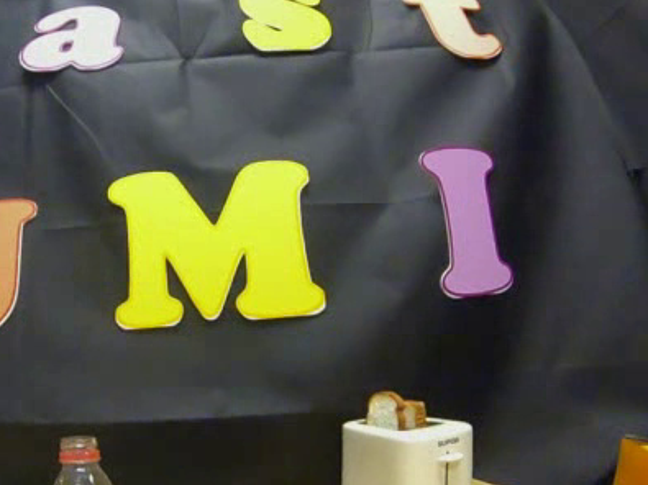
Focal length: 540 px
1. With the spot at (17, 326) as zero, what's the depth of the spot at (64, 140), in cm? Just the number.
16.3
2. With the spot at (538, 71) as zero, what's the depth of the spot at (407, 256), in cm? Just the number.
-15.3
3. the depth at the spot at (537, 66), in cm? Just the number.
104.2
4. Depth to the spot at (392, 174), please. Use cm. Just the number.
95.3
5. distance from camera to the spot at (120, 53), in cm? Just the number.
94.9
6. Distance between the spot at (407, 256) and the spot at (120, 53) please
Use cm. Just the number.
70.3
